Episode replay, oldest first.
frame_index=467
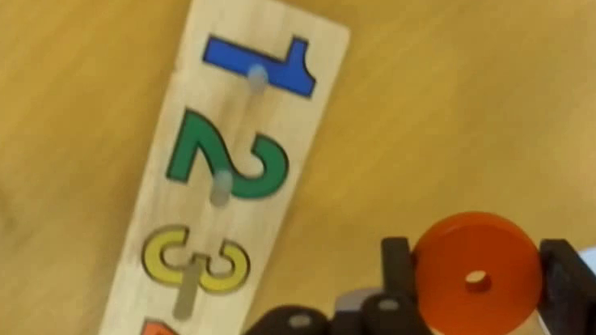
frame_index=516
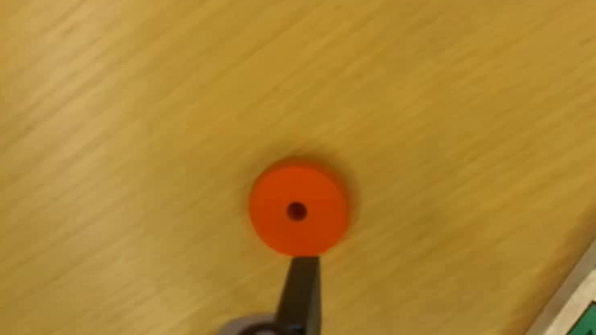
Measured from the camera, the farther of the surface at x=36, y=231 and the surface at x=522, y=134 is the surface at x=36, y=231.
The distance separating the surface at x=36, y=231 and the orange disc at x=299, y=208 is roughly 10.3 cm.
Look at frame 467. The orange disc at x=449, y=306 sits 16.0 cm from the camera.
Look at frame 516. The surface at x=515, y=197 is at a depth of 21.5 cm.
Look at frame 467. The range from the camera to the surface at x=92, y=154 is 23.1 cm.
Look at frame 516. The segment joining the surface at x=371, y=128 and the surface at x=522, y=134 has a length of 5.5 cm.
